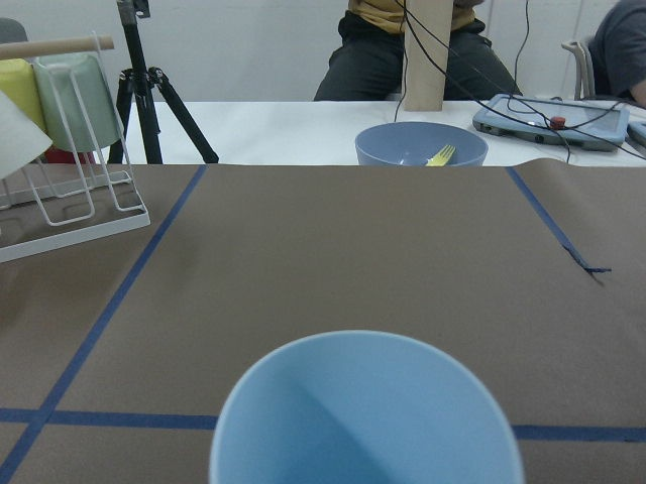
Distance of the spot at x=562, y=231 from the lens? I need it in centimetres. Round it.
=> ~47 centimetres
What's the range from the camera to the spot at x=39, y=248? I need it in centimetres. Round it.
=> ~45 centimetres
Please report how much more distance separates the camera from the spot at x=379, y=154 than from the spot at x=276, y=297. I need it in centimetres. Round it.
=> ~37 centimetres
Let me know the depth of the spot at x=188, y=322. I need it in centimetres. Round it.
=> ~36 centimetres
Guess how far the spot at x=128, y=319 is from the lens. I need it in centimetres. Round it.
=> ~37 centimetres
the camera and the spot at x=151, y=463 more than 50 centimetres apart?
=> no
